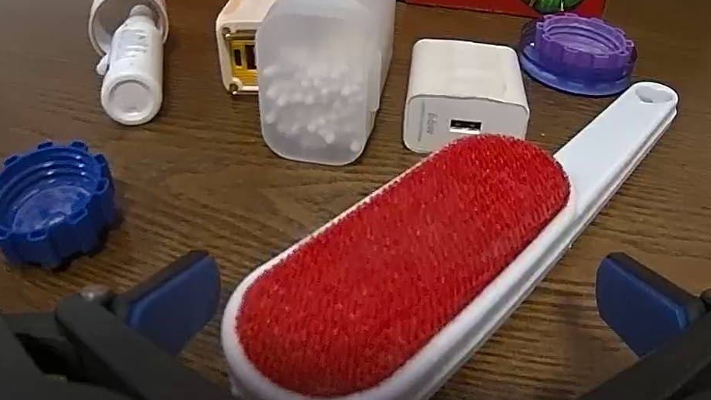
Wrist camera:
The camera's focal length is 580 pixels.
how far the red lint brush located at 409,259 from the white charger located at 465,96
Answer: Approximately 9.3 centimetres.
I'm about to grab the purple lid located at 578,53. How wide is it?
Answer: About 6.5 centimetres across.
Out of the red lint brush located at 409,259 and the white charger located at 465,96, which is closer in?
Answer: It's the red lint brush.
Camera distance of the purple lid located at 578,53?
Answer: Roughly 28.6 centimetres.
